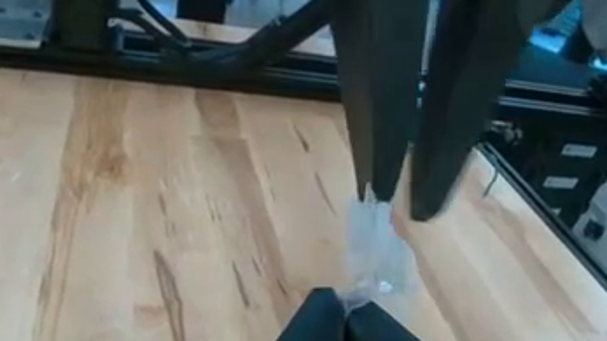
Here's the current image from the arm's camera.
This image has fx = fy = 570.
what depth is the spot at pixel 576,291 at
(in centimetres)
38.1
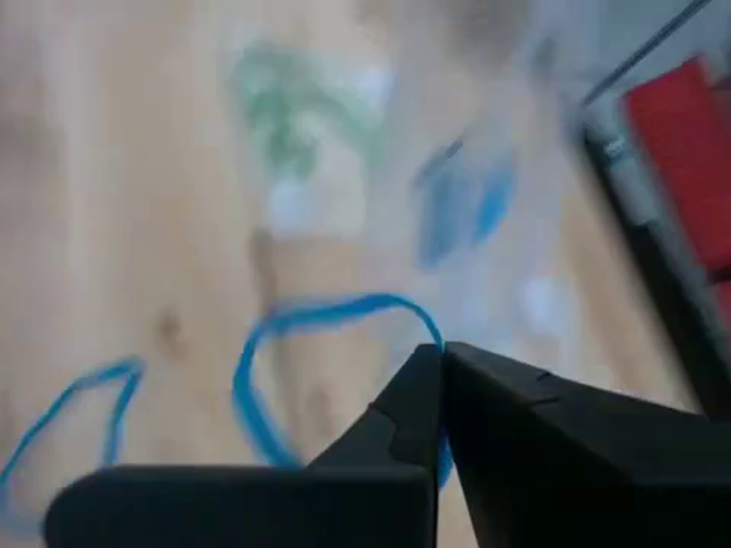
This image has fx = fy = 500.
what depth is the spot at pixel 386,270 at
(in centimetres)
32.4
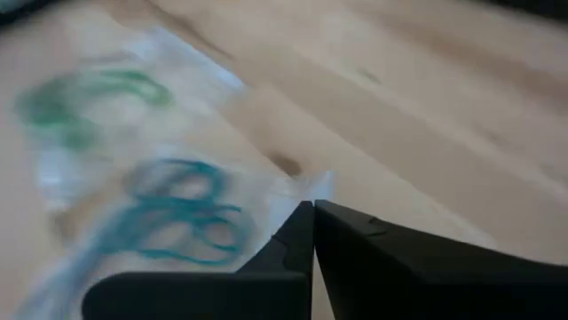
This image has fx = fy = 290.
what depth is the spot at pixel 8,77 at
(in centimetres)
29.3
